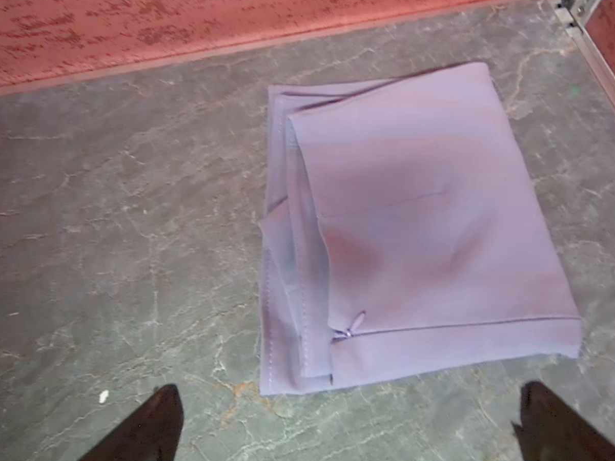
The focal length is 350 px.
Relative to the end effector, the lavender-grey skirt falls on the right.
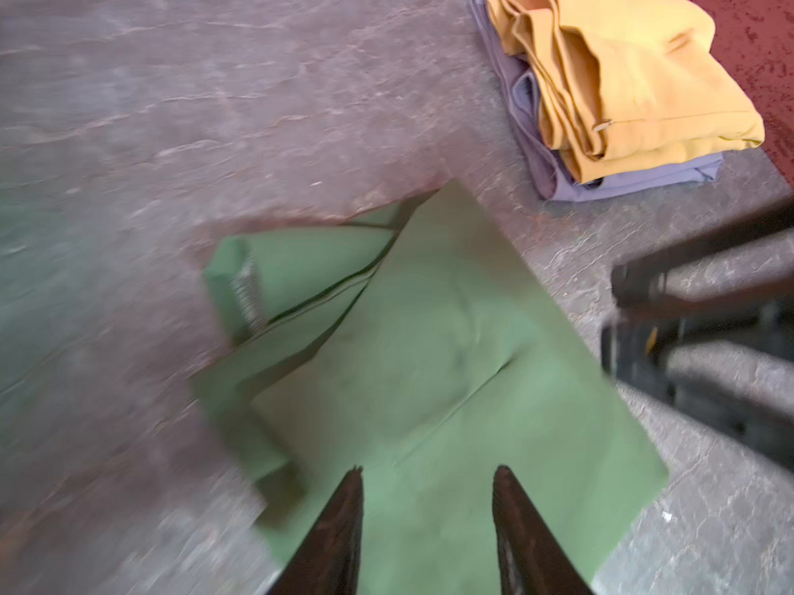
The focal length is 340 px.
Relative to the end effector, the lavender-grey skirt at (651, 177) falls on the right.
